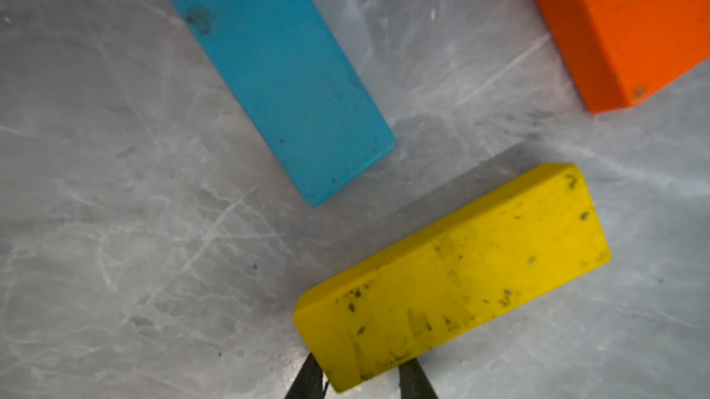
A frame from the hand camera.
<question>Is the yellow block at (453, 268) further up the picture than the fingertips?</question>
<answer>yes</answer>
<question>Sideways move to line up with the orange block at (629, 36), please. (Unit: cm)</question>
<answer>7cm right</answer>
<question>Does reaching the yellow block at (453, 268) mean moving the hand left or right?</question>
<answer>right</answer>
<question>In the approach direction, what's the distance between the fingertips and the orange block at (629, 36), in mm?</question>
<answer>about 19mm</answer>
